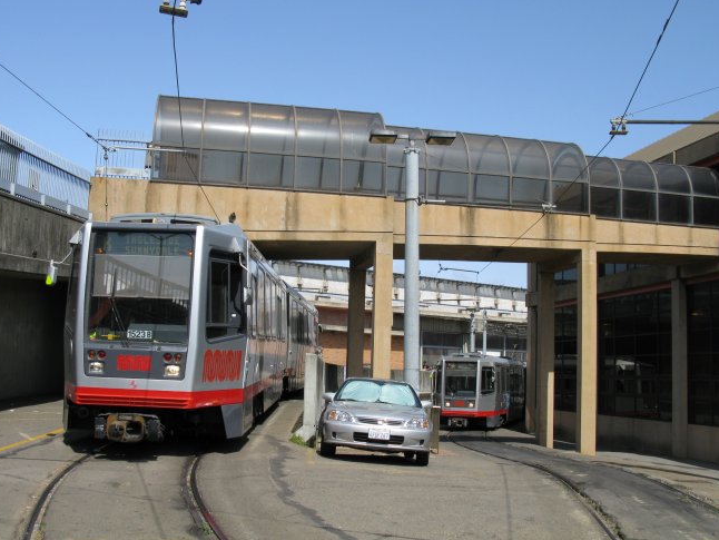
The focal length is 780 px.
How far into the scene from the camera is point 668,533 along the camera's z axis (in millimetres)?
8508

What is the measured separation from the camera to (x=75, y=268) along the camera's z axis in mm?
10852

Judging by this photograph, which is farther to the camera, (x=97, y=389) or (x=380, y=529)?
(x=97, y=389)

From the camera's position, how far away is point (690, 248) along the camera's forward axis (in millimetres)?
24891

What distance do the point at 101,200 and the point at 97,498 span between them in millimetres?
13461

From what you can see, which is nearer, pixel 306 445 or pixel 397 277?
pixel 306 445

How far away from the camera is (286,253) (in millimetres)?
24488

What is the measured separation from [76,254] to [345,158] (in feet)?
38.9

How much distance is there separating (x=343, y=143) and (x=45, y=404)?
10431mm

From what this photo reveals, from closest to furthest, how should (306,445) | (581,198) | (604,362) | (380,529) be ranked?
1. (380,529)
2. (306,445)
3. (581,198)
4. (604,362)

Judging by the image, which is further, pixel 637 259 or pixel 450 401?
pixel 450 401

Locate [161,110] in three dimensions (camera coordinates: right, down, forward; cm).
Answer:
(-533, -429, 2088)

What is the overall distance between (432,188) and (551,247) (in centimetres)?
414

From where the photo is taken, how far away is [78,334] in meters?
10.5

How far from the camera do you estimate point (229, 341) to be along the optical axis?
1131 centimetres

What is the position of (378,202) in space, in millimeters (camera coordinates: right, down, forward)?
(551, -1921, 21944)

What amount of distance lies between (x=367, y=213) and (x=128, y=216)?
1109 centimetres

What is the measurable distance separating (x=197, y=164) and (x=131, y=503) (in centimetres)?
1434

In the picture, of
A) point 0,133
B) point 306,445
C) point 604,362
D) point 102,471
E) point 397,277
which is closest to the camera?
point 102,471

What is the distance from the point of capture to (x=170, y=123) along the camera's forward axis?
2079 centimetres

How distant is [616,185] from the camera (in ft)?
80.9

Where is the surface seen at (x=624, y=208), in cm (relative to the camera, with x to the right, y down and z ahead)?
(844, -195, 2471)

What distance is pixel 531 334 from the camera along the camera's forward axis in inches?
1409
